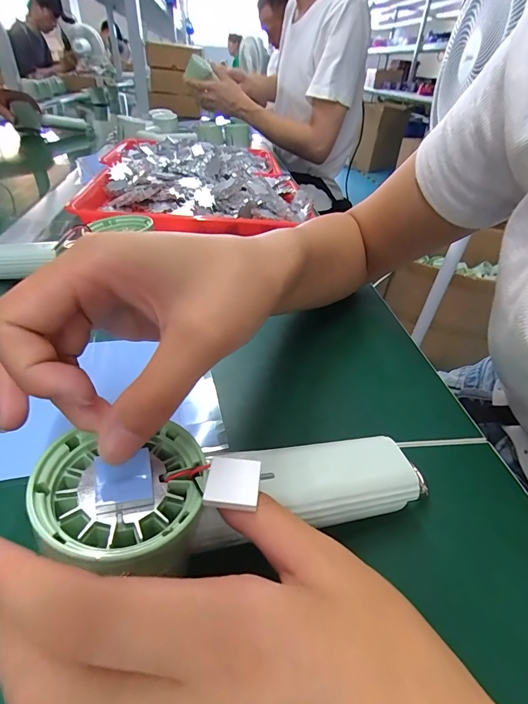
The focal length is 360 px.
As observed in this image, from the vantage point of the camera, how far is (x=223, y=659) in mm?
91

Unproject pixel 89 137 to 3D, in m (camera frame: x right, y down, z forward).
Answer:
(-0.504, -0.619, 1.045)

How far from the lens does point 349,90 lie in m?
0.86

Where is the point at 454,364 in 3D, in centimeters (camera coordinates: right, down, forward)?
(71.0, 4.5, 134.7)

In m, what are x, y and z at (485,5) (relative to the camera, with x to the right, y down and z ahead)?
(0.410, -0.642, 0.670)

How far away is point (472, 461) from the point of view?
236 millimetres

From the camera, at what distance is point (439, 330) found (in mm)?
1341

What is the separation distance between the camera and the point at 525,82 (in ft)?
0.66

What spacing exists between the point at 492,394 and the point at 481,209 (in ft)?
0.55

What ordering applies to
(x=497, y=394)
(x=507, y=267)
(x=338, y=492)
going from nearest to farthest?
(x=338, y=492) < (x=507, y=267) < (x=497, y=394)

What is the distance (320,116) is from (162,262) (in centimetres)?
92.3

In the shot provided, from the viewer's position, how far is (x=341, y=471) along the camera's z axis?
18.3 centimetres

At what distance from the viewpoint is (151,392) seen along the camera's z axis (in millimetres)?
129

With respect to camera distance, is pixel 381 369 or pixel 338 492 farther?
pixel 381 369

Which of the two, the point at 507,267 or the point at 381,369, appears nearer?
the point at 507,267

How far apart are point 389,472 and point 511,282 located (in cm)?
14.1

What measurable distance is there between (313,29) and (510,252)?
0.92m

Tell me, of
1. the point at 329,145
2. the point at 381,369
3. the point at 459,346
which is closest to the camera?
the point at 381,369

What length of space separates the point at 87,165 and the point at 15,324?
2.413ft

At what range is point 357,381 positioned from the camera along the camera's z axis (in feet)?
0.96

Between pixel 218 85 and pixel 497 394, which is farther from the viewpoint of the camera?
pixel 218 85

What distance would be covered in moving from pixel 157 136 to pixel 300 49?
41.1 centimetres

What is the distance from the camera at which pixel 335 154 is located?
3.311ft
